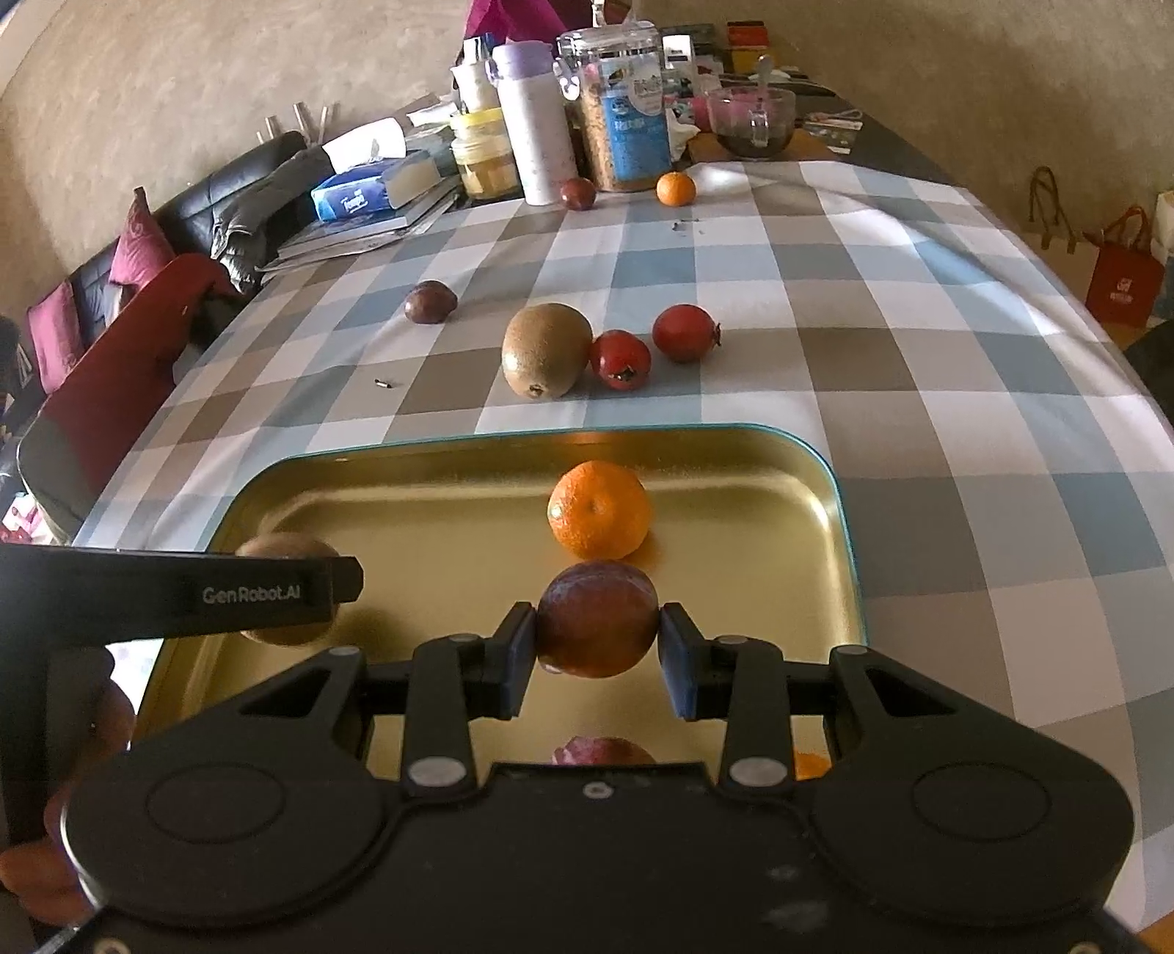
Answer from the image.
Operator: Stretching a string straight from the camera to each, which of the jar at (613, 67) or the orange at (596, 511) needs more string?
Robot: the jar
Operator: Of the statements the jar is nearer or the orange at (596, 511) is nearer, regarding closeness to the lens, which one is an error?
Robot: the jar is nearer
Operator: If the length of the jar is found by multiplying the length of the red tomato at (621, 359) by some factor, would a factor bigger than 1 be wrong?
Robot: no
